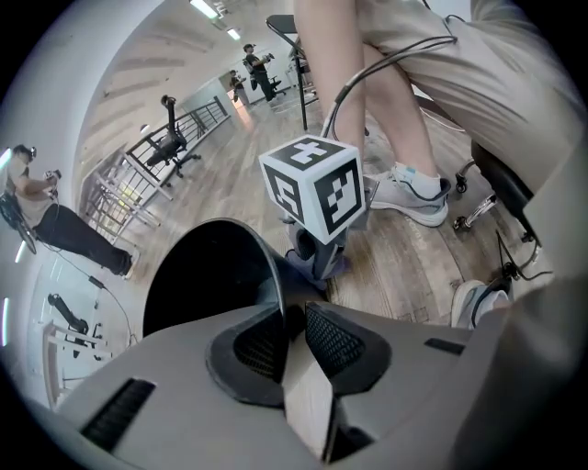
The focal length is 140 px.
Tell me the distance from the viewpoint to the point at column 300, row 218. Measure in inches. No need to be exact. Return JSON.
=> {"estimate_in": 5}
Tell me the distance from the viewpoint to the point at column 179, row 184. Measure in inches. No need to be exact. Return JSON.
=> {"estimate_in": 53}
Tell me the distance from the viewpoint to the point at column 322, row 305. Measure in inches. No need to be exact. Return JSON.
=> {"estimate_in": 4}
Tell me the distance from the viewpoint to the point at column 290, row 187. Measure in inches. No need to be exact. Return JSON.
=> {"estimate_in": 4}
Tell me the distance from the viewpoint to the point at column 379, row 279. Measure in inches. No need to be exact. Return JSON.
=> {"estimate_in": 11}
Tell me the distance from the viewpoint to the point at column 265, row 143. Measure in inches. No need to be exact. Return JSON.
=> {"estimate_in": 36}
